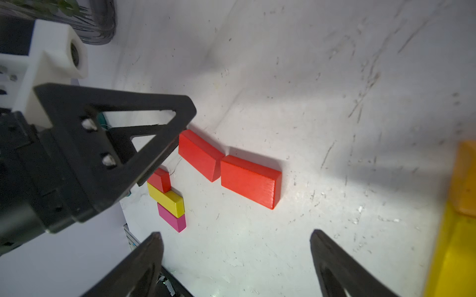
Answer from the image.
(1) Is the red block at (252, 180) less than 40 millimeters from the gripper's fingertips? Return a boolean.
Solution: false
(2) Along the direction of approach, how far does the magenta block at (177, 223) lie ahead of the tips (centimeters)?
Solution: roughly 12 centimeters
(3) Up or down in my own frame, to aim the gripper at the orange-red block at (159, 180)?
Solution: down
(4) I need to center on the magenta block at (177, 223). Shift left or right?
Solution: left
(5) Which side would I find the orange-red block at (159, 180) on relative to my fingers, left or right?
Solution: left
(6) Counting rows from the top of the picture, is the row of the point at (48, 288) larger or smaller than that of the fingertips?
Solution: larger
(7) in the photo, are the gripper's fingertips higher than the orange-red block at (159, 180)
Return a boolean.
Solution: false
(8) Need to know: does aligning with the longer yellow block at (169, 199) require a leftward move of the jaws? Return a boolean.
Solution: true
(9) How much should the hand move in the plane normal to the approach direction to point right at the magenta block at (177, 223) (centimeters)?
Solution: left: 9 centimeters and down: 14 centimeters
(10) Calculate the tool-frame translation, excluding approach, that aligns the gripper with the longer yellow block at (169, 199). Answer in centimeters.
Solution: left: 11 centimeters and down: 10 centimeters
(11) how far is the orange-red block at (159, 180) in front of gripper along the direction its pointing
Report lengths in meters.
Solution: roughly 0.15 meters
